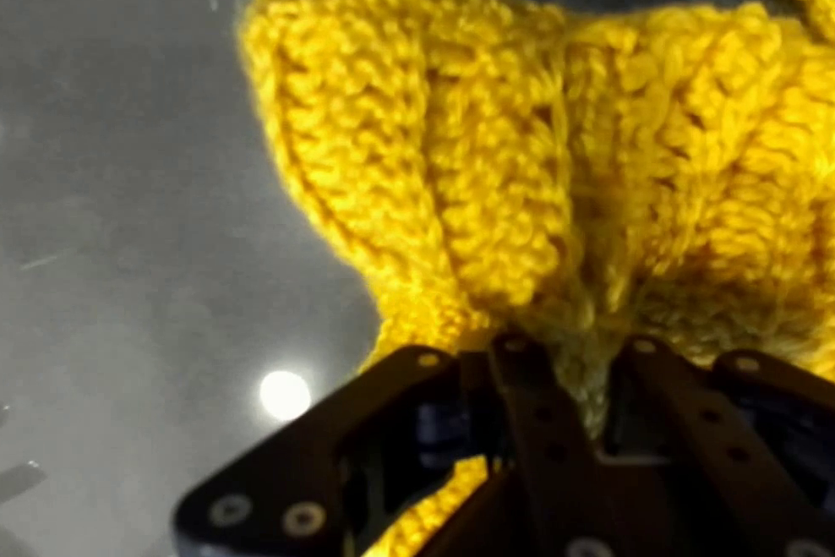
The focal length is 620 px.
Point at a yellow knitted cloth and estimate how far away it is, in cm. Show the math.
Position in the image: (486, 139)
Edges: (600, 14), (600, 435)
Span in pixels = 435 − 14 = 421 px
True span ≈ 9.1 cm
Depth = focal length × true span / span in pixels = 620 × 9.1 / 421 = 13.4 cm
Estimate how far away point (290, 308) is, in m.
0.211
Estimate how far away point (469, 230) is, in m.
0.132
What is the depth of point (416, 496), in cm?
11.7
